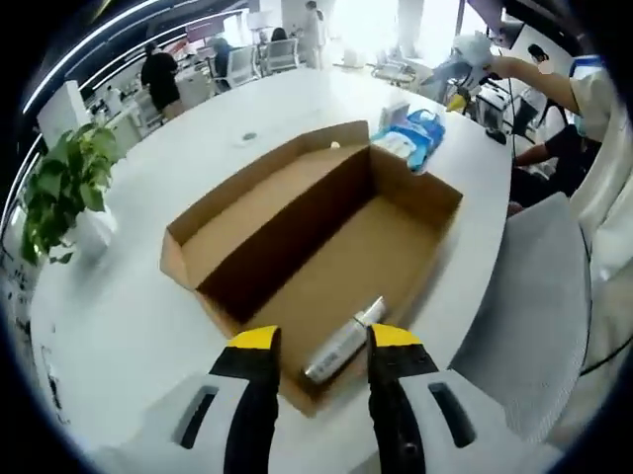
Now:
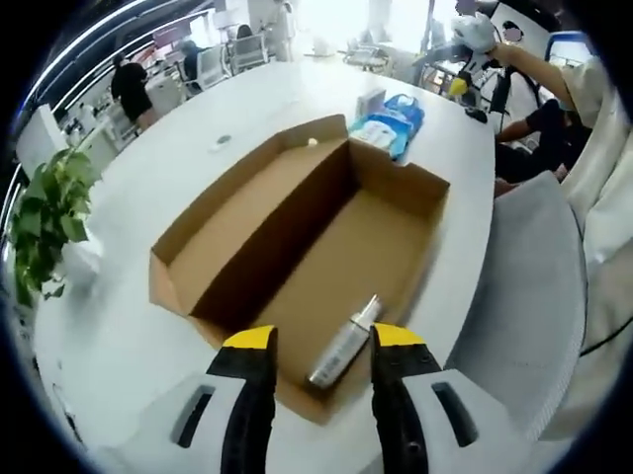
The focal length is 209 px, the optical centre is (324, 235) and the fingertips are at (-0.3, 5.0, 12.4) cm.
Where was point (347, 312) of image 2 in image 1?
[352, 310]
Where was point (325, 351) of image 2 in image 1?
[324, 346]
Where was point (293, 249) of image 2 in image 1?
[305, 245]
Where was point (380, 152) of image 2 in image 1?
[399, 161]
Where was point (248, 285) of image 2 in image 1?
[257, 273]
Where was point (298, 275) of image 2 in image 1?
[306, 270]
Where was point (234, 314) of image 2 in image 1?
[240, 301]
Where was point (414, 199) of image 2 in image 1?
[428, 208]
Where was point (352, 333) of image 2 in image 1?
[354, 331]
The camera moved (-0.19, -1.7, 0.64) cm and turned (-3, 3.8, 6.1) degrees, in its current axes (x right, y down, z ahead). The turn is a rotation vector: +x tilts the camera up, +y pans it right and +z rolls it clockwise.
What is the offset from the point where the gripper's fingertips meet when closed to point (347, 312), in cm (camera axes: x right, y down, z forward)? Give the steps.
Match in image 1: (352, 310)
Lens distortion: small
Corrected for the turn = (352, 310) rotated by (3, -3.8, -6.1) degrees = (345, 295)
Shift in y = 295 − 312 = -17 px
Pixels from centre = 295 − 235 = 60 px
Depth = (focal length × move down − pixels from centre × move ahead) ÷ shift = (209 × (-1.7) − 60 × 0.64) ÷ (-17) = (-355.3 − 38.4) ÷ (-17) = -393.7 ÷ (-17) = 23.2 cm
Right of the camera ≈ 2.7 cm
Down from the camera ≈ 9.0 cm
Offset = (right, down, depth) − fingertips = (2.7, 9.0, 23.2) − (-0.3, 5.0, 12.4) = (3.0, 4.0, 10.8) cm
Between the fingers? no
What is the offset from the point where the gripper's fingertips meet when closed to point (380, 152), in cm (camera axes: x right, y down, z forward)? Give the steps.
Match in image 1: (399, 161)
Lens distortion: small
Corrected for the turn = (399, 161) rotated by (3, -3.8, -6.1) degrees = (376, 143)
Shift in y = 143 − 152 = -9 px, too small to triangulate
Depth ≈ 25.2 cm
Right of the camera ≈ 7.4 cm
Down from the camera ≈ -10.8 cm
Offset = (right, down, depth) − fingertips = (7.4, -10.8, 25.2) − (-0.3, 5.0, 12.4) = (7.7, -15.8, 12.8) cm
Between the fingers? no
